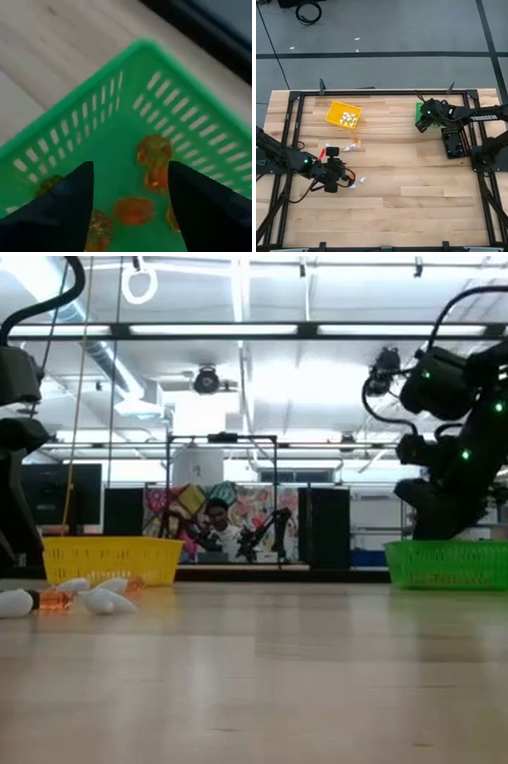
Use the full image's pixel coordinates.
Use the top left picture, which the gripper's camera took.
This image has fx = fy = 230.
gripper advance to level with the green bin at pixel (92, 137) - 5 cm
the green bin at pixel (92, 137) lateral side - Left
